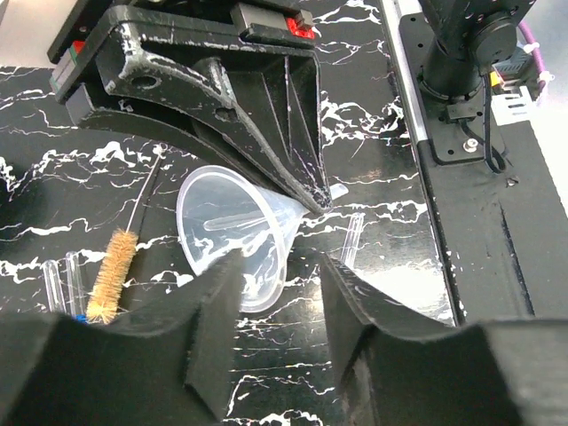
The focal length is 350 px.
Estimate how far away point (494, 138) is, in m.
0.354
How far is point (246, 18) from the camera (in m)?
0.132
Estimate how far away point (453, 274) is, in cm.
32.7
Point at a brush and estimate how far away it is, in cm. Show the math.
Pixel: (121, 250)
Edges: (114, 232), (138, 239)
Size in the image = sqrt((138 - 114)^2 + (239 - 232)^2) = 25 px
Real size ≈ 2.5 cm
Distance = focal length * real size / size in the image = 350 * 2.5 / 25 = 35.0 cm
